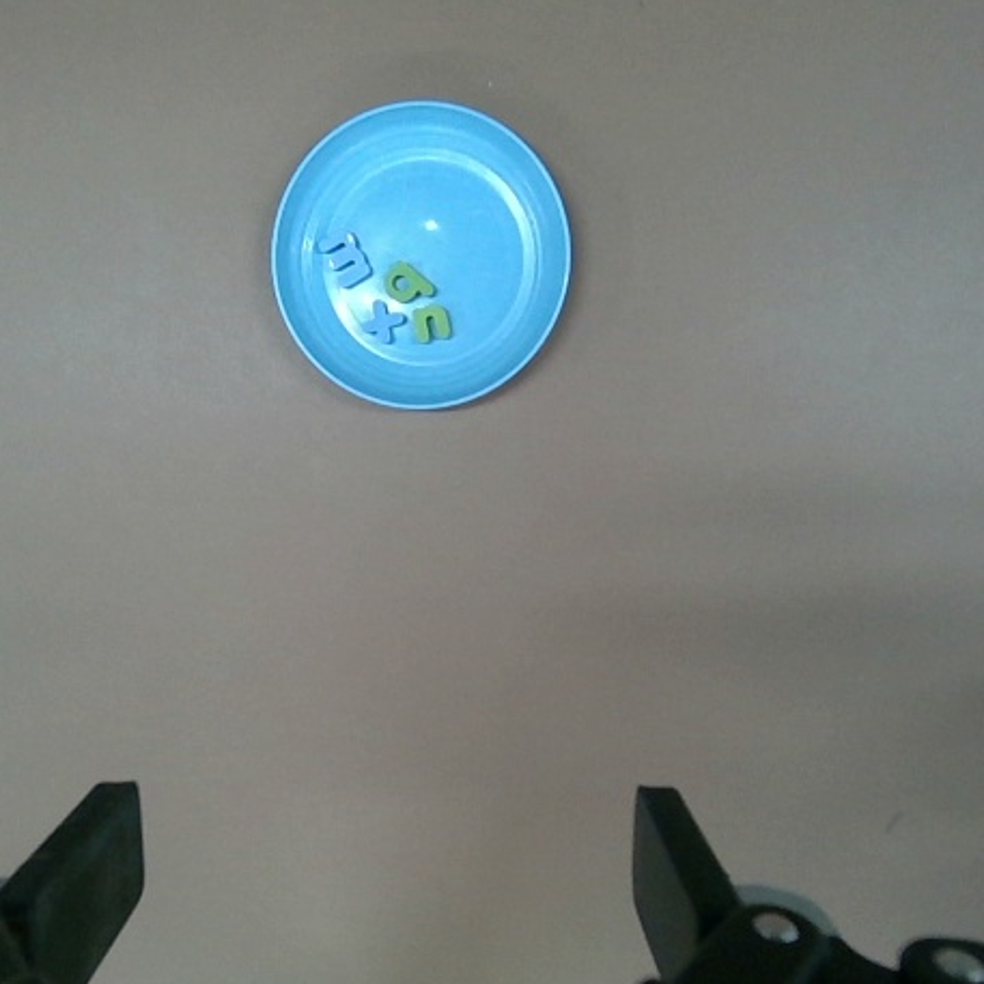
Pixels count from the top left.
Find the depth of the blue plate. Give it in cm. Answer in JSON.
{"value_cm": 56.2}
width of the blue plate? Give it in cm. Answer in JSON.
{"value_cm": 20.1}
